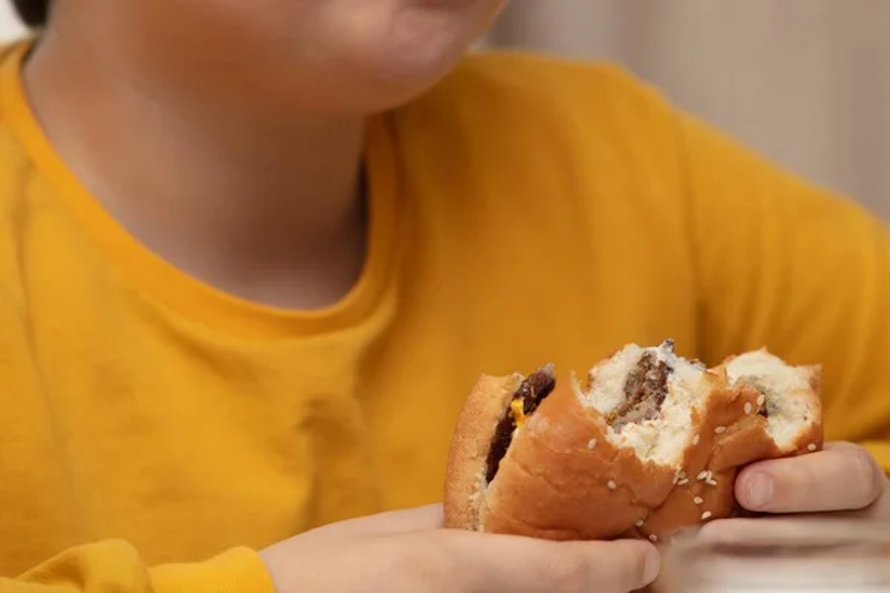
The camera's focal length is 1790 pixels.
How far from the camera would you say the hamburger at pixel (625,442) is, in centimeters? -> 57.7
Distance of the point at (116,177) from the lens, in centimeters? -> 74.0
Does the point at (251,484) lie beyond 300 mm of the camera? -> Yes.
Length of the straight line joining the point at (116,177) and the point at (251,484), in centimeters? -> 14.1
